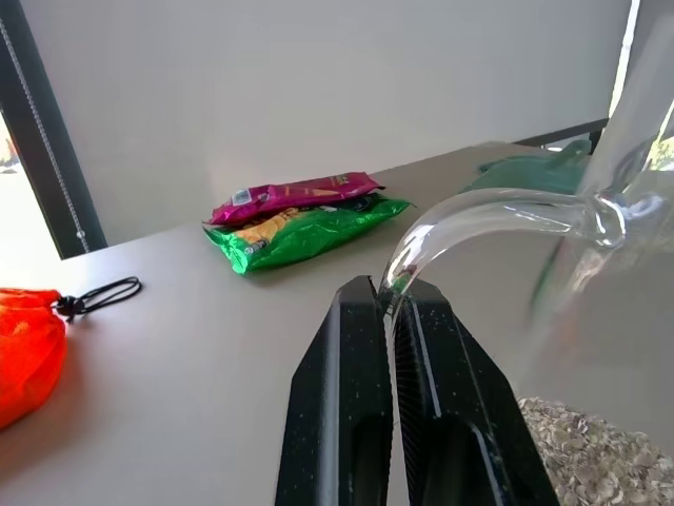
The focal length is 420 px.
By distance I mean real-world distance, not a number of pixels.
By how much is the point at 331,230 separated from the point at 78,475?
0.28 meters

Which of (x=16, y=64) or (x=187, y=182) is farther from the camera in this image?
(x=187, y=182)

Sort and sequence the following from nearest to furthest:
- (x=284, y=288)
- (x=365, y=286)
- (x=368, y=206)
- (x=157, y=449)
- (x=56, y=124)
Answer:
(x=365, y=286), (x=157, y=449), (x=284, y=288), (x=368, y=206), (x=56, y=124)

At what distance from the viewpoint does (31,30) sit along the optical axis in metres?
0.52

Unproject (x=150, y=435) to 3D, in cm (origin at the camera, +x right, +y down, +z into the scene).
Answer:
(-10.1, 9.9, 22.4)

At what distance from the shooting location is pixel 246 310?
0.33 m

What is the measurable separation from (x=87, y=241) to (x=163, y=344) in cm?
39.5

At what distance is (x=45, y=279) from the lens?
0.41m

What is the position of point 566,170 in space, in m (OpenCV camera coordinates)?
(0.283, -0.103, 0.512)

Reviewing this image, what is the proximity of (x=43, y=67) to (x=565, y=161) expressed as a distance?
68.7 centimetres

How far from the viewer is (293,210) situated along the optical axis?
1.469 feet

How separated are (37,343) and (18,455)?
0.197 feet

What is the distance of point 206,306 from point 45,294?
0.12 m

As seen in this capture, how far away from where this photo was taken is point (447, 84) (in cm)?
86.1

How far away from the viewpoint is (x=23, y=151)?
0.56 m

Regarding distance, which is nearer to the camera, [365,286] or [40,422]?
[365,286]

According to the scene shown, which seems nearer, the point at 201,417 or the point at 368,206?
the point at 201,417

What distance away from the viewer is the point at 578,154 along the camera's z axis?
531 millimetres

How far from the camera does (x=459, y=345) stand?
0.226 feet

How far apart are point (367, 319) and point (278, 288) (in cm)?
29.4

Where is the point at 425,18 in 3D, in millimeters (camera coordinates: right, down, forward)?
(169, -448, 787)

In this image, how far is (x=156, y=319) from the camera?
1.086 ft

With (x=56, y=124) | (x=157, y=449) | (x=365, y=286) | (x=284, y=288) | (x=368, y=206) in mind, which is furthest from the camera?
(x=56, y=124)
